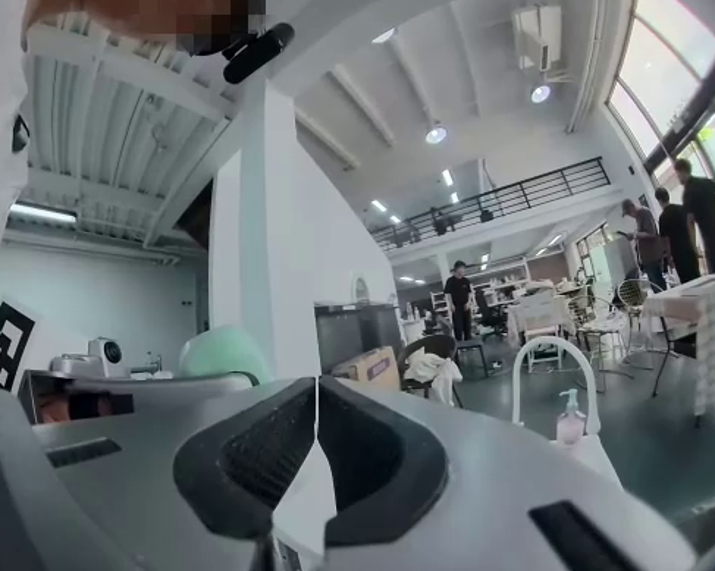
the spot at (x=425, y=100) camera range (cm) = 426.1
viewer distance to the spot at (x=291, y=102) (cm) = 110.0
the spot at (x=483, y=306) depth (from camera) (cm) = 491.6
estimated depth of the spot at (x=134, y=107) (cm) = 84.9
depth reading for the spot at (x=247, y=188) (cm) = 88.1
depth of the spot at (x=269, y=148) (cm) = 86.2
